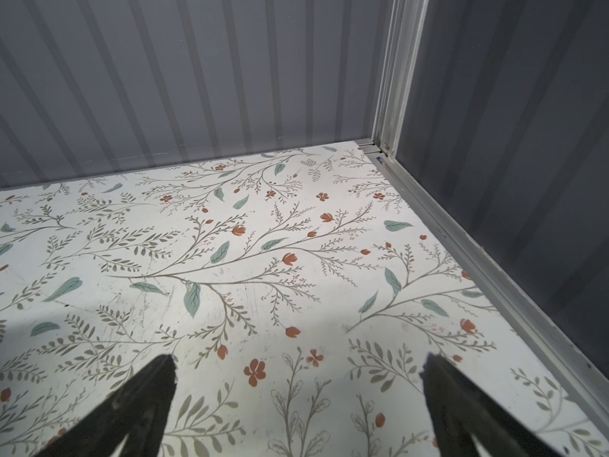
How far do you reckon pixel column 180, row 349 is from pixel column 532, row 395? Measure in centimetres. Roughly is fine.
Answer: approximately 26 centimetres
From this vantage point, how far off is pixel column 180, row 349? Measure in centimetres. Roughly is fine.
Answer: approximately 21 centimetres
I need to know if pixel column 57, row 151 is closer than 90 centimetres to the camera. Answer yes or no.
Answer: yes
